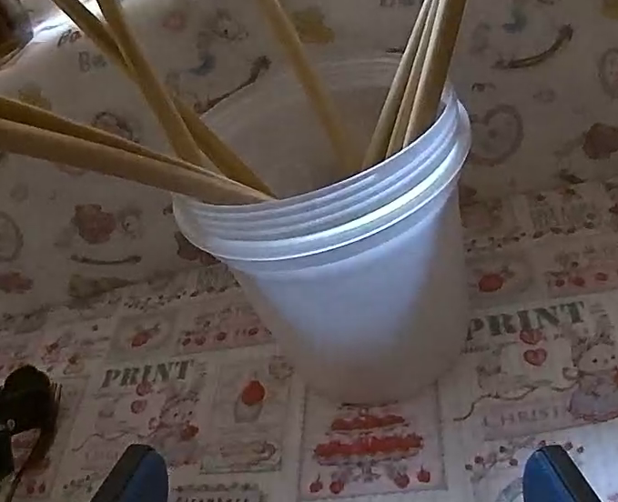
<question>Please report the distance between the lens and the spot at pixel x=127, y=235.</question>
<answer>28.9cm.</answer>
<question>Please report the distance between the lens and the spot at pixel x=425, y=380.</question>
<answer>20.2cm.</answer>
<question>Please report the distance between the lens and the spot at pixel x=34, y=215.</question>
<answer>27.6cm.</answer>
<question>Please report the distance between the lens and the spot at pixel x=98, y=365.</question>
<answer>27.6cm.</answer>
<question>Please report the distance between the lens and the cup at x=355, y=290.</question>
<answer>16.3cm.</answer>
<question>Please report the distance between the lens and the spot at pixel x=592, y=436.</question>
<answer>16.6cm.</answer>
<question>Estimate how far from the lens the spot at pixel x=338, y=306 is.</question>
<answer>16.8cm.</answer>
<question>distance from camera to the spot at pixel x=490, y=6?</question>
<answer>20.5cm.</answer>
